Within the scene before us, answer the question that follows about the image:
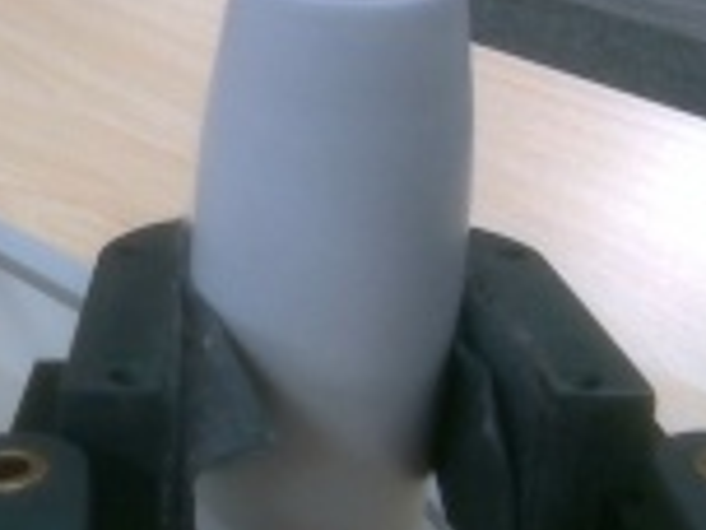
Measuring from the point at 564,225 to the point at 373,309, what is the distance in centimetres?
26.4

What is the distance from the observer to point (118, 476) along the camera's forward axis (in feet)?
0.236

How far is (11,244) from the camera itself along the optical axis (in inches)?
6.66

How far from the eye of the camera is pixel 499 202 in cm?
34.7

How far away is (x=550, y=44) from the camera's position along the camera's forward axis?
1575 millimetres

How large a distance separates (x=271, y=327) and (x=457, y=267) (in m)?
0.018

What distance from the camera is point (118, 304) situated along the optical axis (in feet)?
0.276

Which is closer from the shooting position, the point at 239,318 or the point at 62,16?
the point at 239,318

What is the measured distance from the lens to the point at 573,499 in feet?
0.253

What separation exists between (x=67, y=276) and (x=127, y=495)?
10.0 centimetres

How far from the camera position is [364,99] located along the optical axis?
0.079 metres

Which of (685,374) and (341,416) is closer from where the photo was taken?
(341,416)

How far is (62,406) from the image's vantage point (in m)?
0.071

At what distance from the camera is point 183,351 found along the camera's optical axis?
0.269 feet

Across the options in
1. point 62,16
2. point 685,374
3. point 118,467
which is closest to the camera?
point 118,467

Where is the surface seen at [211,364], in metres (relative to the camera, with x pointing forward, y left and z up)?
(0.087, 0.012, -0.009)

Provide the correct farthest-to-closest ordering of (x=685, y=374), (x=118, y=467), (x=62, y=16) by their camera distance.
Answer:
(x=62, y=16)
(x=685, y=374)
(x=118, y=467)

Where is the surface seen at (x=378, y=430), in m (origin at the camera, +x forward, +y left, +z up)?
(0.091, -0.002, -0.015)

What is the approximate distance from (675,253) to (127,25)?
23.2 centimetres

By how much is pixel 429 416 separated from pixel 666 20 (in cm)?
164.9

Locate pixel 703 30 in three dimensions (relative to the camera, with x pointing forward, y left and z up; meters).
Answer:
(1.608, -0.525, 0.358)

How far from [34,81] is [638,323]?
239 millimetres
